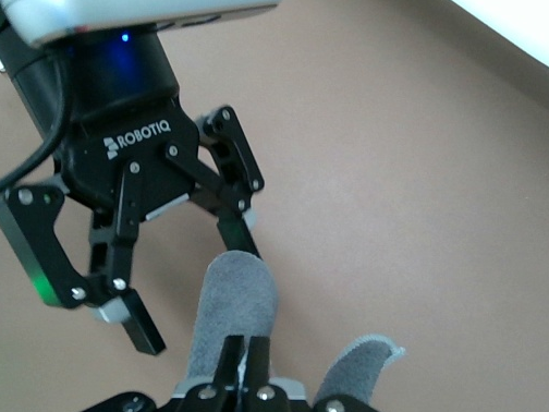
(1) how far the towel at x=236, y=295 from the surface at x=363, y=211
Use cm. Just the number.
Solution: 43.0
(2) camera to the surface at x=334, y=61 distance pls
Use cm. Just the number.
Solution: 65.0
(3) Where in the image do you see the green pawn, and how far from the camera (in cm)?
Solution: Not in frame.
